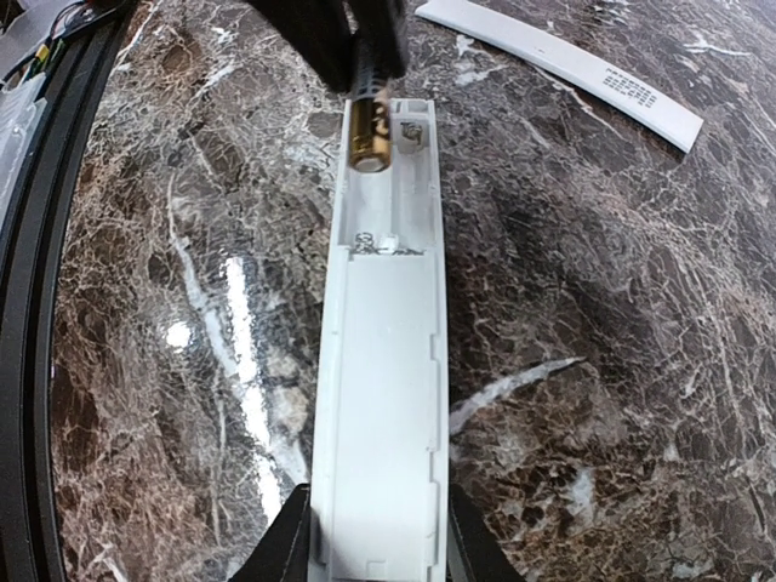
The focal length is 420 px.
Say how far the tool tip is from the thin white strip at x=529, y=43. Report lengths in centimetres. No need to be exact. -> Distance is 20 cm.
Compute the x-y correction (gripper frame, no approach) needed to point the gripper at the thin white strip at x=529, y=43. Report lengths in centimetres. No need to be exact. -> Move 7 cm to the right and 12 cm up.
